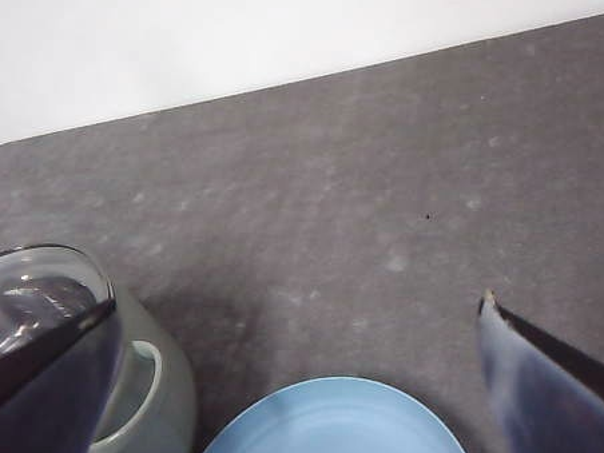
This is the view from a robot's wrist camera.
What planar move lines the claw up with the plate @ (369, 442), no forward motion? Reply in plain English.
I'd say 0.047 meters to the right and 0.225 meters down.
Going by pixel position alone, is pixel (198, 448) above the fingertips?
No.
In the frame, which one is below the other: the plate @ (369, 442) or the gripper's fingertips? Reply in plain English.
In the frame, the plate @ (369, 442) is below the gripper's fingertips.
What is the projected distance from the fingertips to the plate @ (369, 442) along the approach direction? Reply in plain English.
0.200 meters in the pointing direction.
